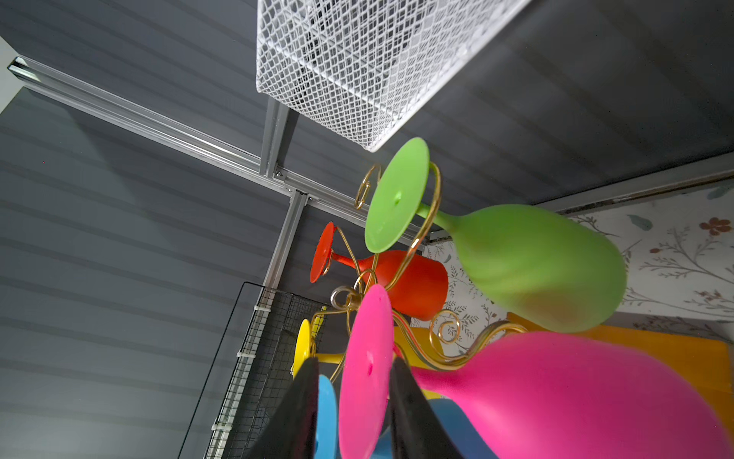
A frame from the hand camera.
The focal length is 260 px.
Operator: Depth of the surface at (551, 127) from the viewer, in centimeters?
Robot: 32.0 centimeters
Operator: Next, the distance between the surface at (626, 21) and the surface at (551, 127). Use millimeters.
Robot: 120 millimeters
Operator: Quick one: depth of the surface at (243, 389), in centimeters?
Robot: 52.7 centimeters
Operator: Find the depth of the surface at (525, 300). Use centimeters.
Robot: 17.8 centimeters
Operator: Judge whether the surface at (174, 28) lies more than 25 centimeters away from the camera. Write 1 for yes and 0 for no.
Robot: 1
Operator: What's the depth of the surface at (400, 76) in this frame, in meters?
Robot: 0.155 meters
